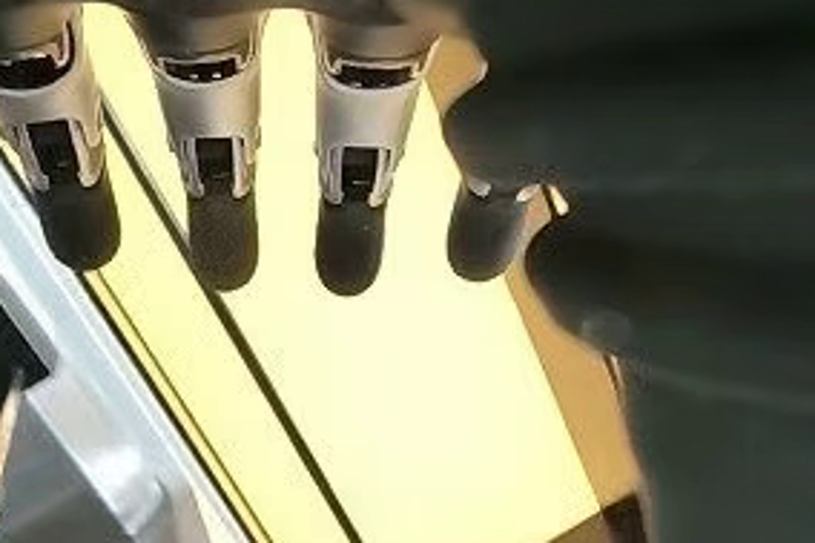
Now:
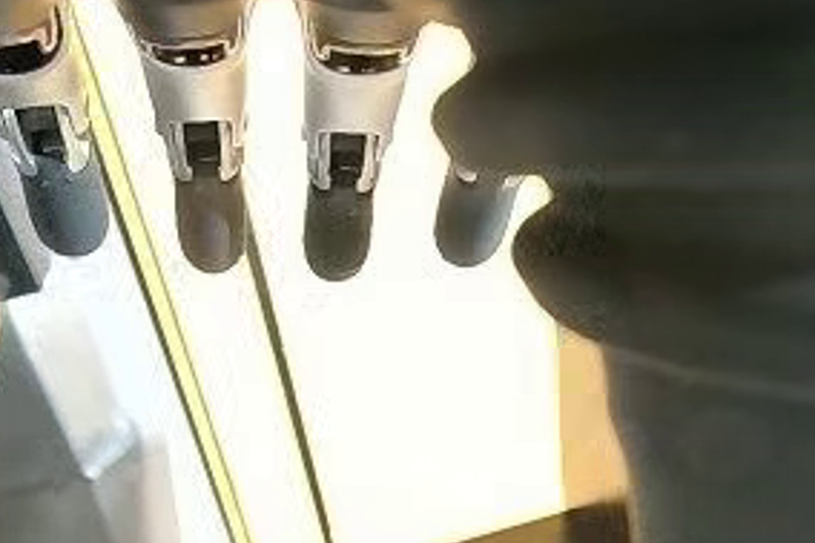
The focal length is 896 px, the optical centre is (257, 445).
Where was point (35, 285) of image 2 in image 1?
[48, 372]
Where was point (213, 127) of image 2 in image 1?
moved
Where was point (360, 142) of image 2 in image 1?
moved
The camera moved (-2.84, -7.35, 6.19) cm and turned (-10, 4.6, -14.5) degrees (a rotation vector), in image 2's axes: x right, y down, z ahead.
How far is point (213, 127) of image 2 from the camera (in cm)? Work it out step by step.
Same point in image 1: it moved, so can't triangulate
Depth by eye ≈ 14.7 cm
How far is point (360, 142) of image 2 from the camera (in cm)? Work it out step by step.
Same point in image 1: it moved, so can't triangulate
Depth by eye ≈ 15.2 cm
